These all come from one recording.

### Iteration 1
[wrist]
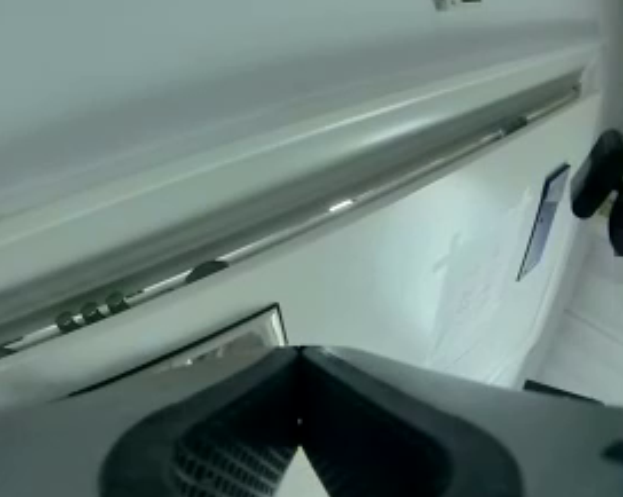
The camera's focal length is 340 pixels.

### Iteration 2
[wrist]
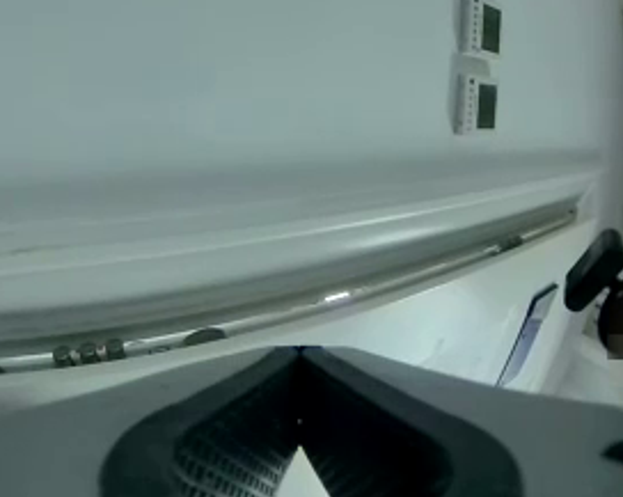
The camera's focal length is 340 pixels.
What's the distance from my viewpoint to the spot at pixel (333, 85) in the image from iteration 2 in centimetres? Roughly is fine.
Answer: 31 cm

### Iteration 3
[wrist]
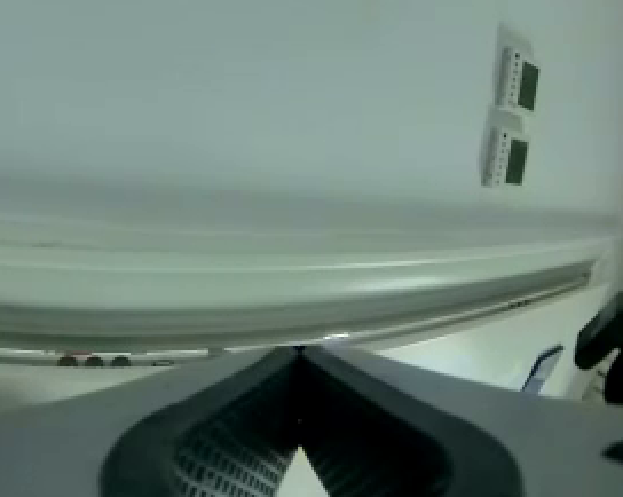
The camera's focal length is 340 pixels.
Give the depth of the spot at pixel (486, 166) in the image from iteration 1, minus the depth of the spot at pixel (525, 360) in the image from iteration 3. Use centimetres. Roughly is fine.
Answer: -17 cm
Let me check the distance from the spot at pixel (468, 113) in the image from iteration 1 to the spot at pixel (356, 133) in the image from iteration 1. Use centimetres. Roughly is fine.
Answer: 20 cm
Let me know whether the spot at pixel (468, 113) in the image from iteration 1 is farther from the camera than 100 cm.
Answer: Nope
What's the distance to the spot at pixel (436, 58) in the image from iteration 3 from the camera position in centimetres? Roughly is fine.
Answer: 34 cm
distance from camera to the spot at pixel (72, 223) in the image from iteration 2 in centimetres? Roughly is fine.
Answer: 24 cm
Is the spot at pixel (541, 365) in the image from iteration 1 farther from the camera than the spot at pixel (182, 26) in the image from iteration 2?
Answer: Yep
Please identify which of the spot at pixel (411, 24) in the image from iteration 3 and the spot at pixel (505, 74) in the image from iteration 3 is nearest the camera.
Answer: The spot at pixel (411, 24) in the image from iteration 3
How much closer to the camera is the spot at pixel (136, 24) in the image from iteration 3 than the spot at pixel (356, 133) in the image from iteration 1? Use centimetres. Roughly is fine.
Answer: 12 cm
